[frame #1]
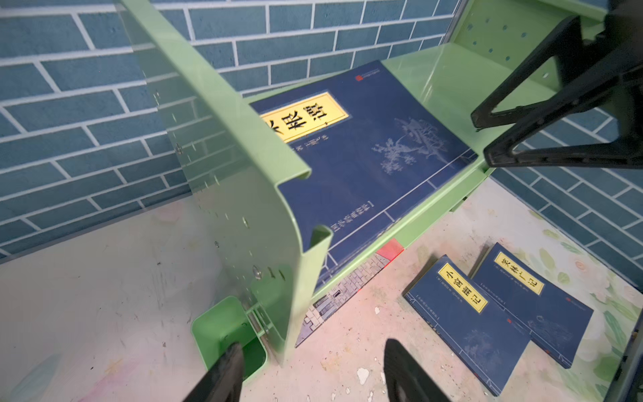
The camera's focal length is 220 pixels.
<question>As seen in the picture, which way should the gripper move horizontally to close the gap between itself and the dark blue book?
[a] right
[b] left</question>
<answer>a</answer>
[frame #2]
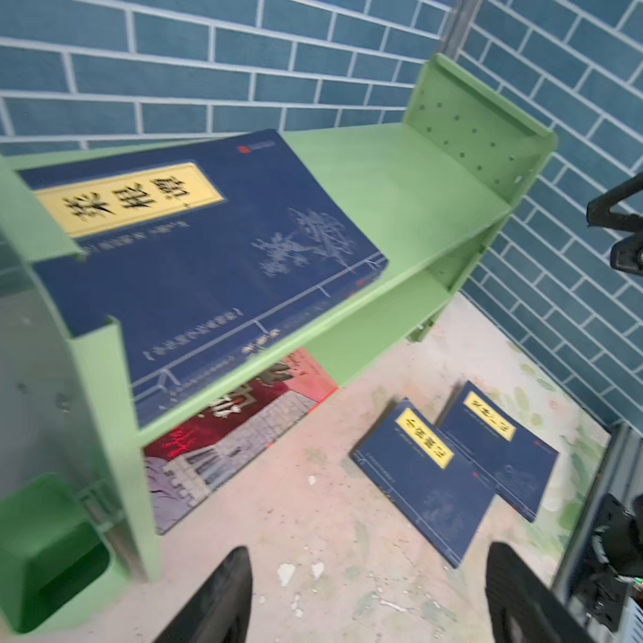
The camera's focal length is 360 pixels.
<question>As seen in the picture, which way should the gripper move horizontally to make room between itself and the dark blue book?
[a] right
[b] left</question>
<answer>b</answer>
